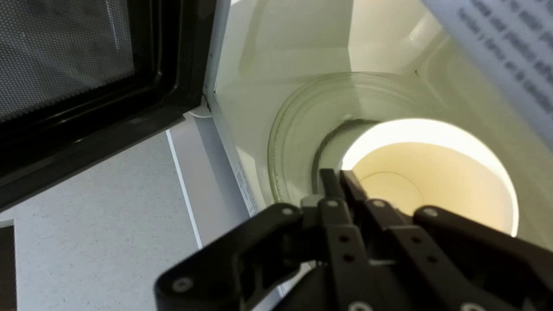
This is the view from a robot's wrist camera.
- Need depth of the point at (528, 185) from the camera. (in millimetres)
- 355 mm
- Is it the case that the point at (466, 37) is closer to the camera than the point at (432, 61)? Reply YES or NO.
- YES
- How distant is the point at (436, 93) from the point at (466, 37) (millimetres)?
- 355 mm
